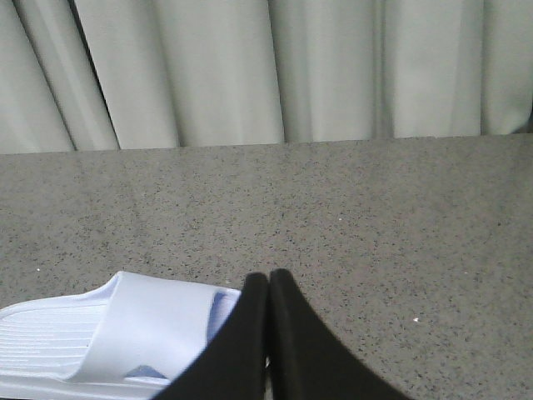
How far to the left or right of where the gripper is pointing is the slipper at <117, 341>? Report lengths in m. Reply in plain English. The sideways correction needed to align the end effector with the slipper at <117, 341> is 0.101 m left.
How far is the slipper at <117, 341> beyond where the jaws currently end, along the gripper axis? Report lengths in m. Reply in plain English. In the pointing direction, the distance still to close between the jaws and the slipper at <117, 341> is 0.127 m.
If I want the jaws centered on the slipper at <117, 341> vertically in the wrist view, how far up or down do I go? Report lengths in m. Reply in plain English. In the gripper's frame, the slipper at <117, 341> sits relative to its pointing line, up or down, at 0.121 m down.
